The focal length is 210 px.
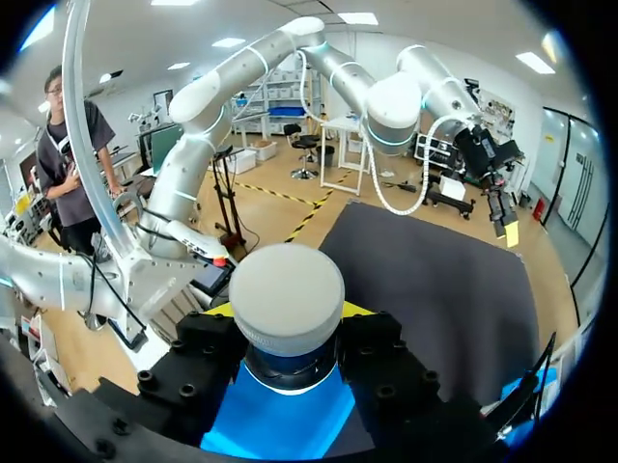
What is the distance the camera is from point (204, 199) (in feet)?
6.710

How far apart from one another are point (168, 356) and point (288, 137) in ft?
8.613

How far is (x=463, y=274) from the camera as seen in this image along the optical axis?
35.7 cm

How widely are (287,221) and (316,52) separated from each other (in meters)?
1.432

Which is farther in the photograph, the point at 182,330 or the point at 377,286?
the point at 377,286

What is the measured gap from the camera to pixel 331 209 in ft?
6.143

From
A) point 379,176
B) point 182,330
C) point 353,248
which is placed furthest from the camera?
point 379,176

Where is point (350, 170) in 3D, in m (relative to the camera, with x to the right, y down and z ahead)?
(0.705, -0.755, 2.637)

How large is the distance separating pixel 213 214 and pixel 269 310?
6.252 feet

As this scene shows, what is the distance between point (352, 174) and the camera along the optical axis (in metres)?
2.532

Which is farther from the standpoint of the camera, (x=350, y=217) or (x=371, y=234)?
(x=350, y=217)

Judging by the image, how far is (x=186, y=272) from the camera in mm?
423

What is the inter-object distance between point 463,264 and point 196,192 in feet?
2.243

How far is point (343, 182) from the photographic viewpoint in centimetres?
233.5

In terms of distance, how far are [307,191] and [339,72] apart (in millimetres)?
1767

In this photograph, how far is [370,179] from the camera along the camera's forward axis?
2423 mm

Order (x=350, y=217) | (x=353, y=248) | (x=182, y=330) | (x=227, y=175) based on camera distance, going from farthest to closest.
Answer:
(x=227, y=175) → (x=350, y=217) → (x=353, y=248) → (x=182, y=330)

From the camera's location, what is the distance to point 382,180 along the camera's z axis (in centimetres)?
242.8

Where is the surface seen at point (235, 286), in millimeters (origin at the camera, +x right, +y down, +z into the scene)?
(-23, 23, 72)

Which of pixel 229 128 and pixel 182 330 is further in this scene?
pixel 229 128

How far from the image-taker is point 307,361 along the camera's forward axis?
78mm

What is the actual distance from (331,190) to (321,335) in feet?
7.097

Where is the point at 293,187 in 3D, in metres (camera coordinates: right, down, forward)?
(-0.053, -0.420, 2.216)
